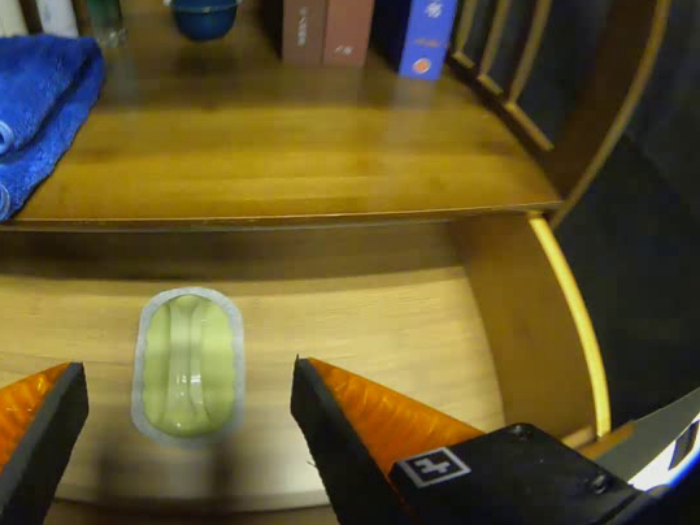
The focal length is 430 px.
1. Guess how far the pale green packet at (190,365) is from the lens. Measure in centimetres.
~26.8 centimetres
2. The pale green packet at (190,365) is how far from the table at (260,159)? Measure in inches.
~6.5 inches
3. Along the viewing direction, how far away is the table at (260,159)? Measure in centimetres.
~25.1 centimetres
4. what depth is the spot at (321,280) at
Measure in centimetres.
~34.3 centimetres
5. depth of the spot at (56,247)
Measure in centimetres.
~29.6 centimetres
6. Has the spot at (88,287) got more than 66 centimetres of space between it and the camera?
No
